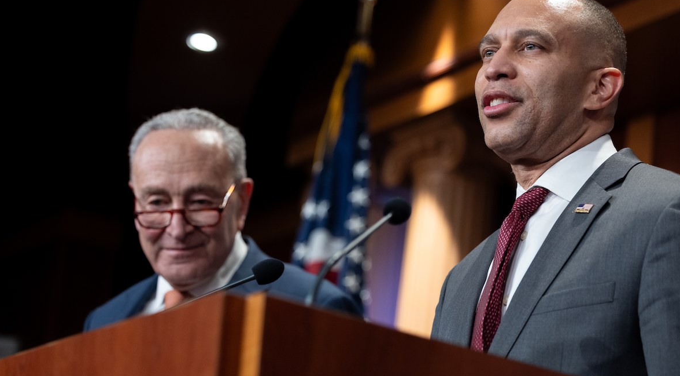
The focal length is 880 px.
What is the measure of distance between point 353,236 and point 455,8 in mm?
1697

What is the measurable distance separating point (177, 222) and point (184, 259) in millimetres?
121

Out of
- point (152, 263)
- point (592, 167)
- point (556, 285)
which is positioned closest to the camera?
point (556, 285)

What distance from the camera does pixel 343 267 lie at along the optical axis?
5053 millimetres

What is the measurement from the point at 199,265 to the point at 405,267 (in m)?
3.06

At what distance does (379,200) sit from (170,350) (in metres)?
5.62

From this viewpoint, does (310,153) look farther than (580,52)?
Yes

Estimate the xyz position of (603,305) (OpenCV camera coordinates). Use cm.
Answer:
(45, 20, 149)

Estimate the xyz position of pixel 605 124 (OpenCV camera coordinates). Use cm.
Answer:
(61, -14, 200)

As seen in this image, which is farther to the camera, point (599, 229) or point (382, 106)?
point (382, 106)

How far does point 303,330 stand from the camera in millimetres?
973

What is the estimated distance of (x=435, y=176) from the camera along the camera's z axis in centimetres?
580

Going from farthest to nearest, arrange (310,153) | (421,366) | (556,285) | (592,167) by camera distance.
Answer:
(310,153), (592,167), (556,285), (421,366)

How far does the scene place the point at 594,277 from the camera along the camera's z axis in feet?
5.05

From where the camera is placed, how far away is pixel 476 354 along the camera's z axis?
1.09 m

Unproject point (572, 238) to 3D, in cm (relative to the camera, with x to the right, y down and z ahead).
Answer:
(43, 9, 164)

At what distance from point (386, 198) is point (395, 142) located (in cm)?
71

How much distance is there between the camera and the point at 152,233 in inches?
111

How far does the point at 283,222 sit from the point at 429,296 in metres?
4.51

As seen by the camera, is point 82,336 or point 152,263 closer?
point 82,336

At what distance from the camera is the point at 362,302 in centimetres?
504

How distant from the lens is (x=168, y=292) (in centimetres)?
291

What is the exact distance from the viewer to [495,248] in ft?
6.37
